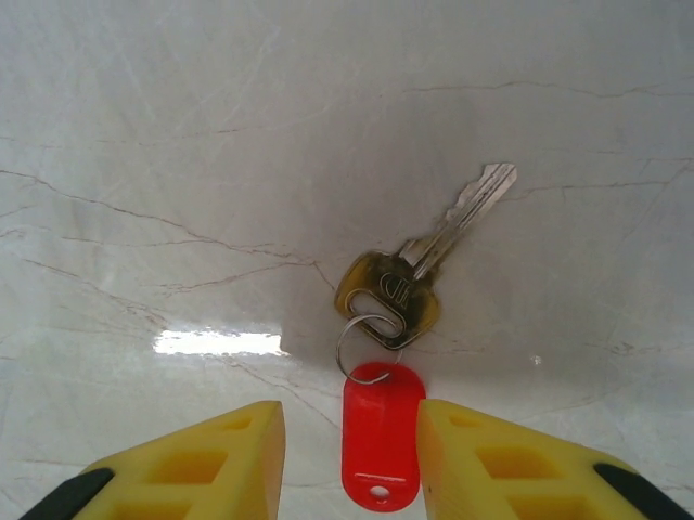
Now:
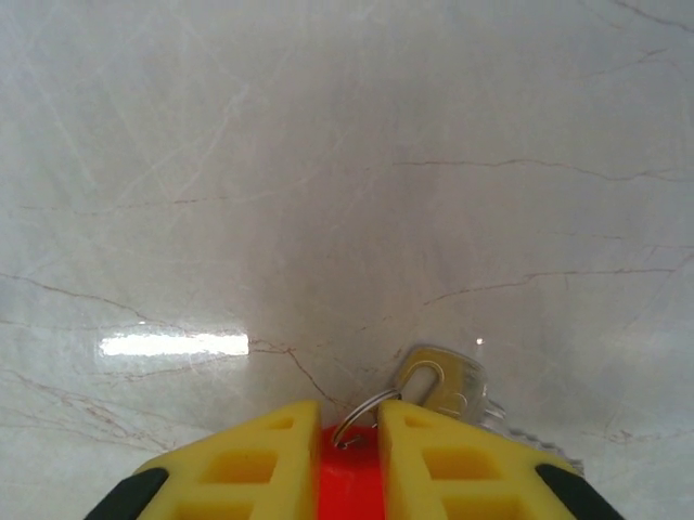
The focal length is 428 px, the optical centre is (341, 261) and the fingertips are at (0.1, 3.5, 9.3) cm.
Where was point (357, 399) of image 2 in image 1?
[373, 310]
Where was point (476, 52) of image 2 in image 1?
out of view
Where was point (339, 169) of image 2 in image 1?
[356, 97]
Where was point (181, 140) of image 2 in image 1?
[224, 77]
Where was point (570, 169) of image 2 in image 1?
[563, 88]
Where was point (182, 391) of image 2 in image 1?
[225, 301]
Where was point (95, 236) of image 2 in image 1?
[155, 164]
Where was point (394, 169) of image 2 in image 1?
[403, 95]
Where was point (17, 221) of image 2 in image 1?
[95, 153]
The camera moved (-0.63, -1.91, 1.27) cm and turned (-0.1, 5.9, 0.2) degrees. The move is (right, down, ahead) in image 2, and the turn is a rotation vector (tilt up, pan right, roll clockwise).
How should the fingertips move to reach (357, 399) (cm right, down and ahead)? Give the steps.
In image 1: (373, 310)
Lens distortion: small
With the camera's turn undone = (373, 310) rotated by (0.1, -5.9, -0.2) degrees = (329, 309)
Disparity in y = 309 - 399 = -90 px
Pixels from centre = 309 - 261 = 48 px
Depth = (focal length × move down - pixels from centre × move ahead) / disparity = (428 × (-1.91) - 48 × 1.27) / (-90) = (-817.48 - 60.96) / (-90) = -878.44 / (-90) = 9.8 cm
Right of the camera = (x - centre x) × depth / focal length = (357 - 341) × 9.8 / 428 = 0.4 cm
Down from the camera = (y - centre y) × depth / focal length = (399 - 261) × 9.8 / 428 = 3.2 cm
From the fingertips = (right, down, depth) - fingertips = (0.4, 3.2, 9.8) - (0.1, 3.5, 9.3) = (0.3, -0.3, 0.5) cm
Is that point where the fingertips would close? maybe
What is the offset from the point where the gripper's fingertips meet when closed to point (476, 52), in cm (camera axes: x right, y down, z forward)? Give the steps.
In image 1: out of view, so can't triangulate
Depth by eye ≈ 7.6 cm
Right of the camera = (x - centre x) × depth / focal length = (476 - 341) × 7.6 / 428 = 2.4 cm
Down from the camera = (y - centre y) × depth / focal length = (52 - 261) × 7.6 / 428 = -3.7 cm
From the fingertips = (right, down, depth) - fingertips = (2.4, -3.7, 7.6) - (0.1, 3.5, 9.3) = (2.3, -7.2, -1.7) cm
Is that point where the fingertips would close? no
